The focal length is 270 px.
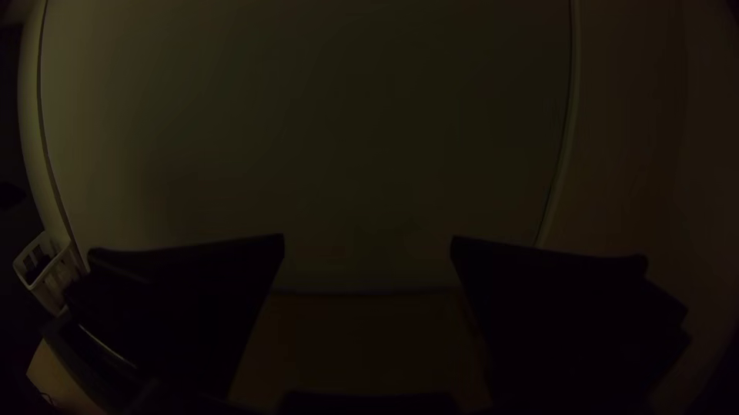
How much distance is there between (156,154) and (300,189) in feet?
1.284

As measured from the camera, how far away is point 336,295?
2.060 ft

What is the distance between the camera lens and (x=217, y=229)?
567 mm

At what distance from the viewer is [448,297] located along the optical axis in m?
0.589

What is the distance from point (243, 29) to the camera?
411mm

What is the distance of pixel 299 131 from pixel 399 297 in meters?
0.452

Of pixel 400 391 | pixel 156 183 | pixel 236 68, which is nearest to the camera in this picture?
pixel 400 391

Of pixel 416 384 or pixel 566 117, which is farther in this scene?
pixel 566 117

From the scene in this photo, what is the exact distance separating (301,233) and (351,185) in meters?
0.162

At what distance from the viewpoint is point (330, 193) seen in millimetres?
537

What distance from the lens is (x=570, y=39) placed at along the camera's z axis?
16.56 inches

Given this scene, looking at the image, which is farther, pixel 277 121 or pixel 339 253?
pixel 339 253

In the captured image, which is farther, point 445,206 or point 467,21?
point 445,206

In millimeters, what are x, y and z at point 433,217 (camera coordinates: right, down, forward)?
(145, 94, 567)

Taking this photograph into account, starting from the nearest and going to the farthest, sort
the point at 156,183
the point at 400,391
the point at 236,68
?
the point at 400,391
the point at 236,68
the point at 156,183

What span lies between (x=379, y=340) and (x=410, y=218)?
276mm

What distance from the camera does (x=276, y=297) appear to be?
1.913 ft

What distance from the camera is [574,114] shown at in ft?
1.564

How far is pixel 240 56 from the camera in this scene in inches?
16.95

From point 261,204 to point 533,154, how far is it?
0.623 meters

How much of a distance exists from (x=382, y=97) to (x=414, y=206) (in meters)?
0.237

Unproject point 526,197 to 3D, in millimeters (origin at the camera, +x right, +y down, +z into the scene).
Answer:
(389, 56, 565)

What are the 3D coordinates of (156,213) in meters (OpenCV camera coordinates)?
(-0.582, 0.105, 0.551)
